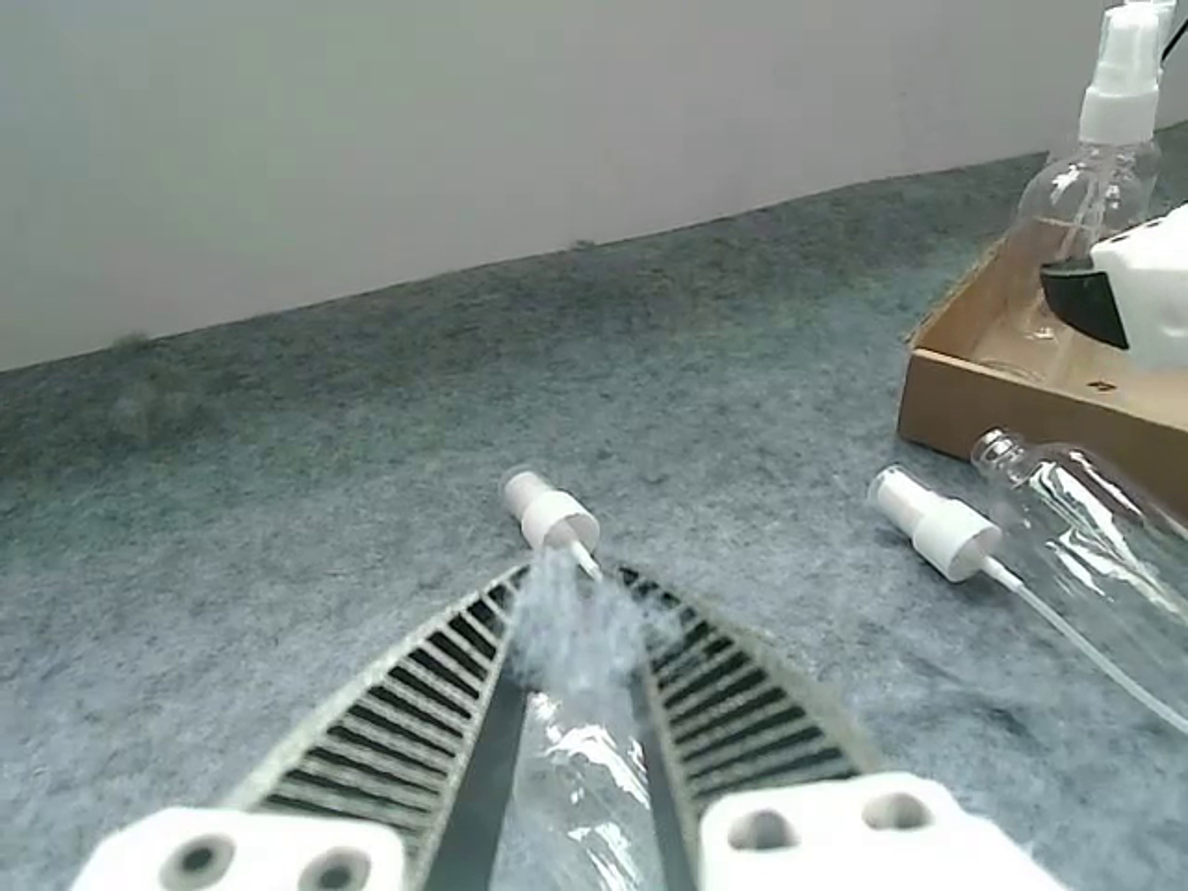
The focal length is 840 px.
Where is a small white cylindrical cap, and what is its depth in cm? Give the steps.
Pixel: (554, 520)
Edge pixels: (525, 537), (569, 494)
Span in the image = sqrt((569 - 525)^2 + (537 - 494)^2) = 62 px
Real span ≈ 2.1 cm
Depth = focal length * real span / span in the image = 840 * 2.1 / 62 = 28.5 cm
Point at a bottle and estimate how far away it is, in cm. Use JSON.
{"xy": [1090, 542], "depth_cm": 28.1}
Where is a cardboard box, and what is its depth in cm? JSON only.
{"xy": [1123, 413], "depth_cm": 27.6}
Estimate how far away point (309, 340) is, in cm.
42.3
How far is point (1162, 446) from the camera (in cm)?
27.4
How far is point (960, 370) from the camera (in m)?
0.305
